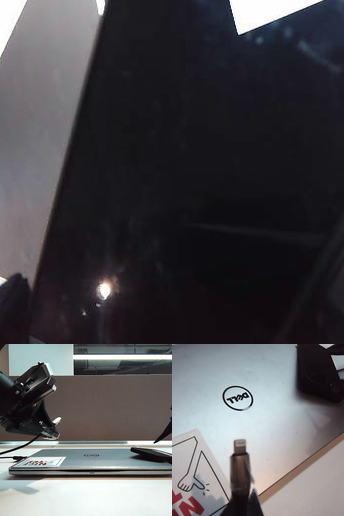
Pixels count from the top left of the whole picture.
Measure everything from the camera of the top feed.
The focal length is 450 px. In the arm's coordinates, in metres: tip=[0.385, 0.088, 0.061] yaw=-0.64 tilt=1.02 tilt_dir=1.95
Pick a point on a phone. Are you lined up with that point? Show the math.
Phone: pixel (261, 138)
Going straight down, the gripper lands at: (198, 282)
Error right in the picture ≈ 0.015 m
Error up in the picture ≈ 0.034 m
Picture right, in the arm's axes = (cos(yaw), sin(yaw)) = (cos(-0.64), sin(-0.64)) = (0.802, -0.597)
Picture up, in the arm's axes = (-sin(yaw), cos(yaw)) = (0.597, 0.802)
Move = error right · picture right + error up · picture up = 0.015 · (0.802, -0.597) + 0.034 · (0.597, 0.802) = (0.032, 0.018) m
Target = tip + move = (0.385, 0.088) + (0.032, 0.018) = (0.417, 0.106) m
Length of the move = √(0.032² + 0.018²) = 0.037 m
Lined up (within 0.02 m)? 0.037 ≥ 0.02, so no
